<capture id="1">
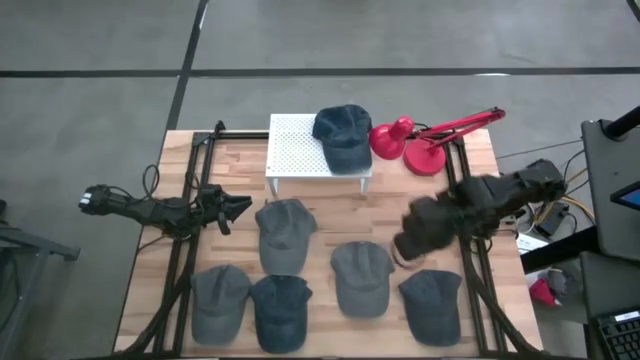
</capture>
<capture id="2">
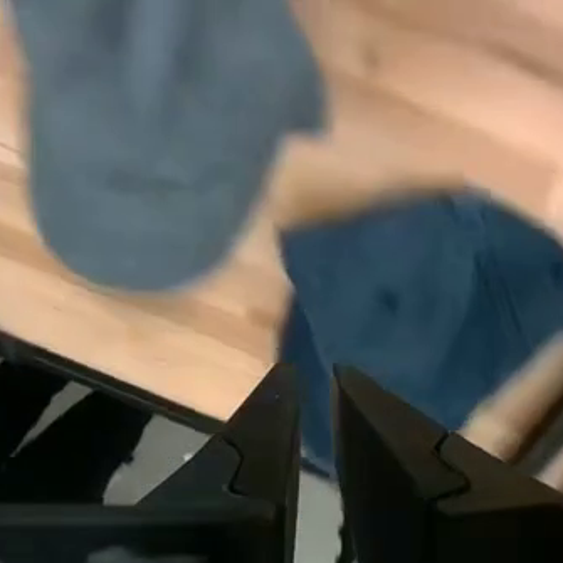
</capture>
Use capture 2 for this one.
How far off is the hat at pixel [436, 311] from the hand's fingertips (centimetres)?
26.6
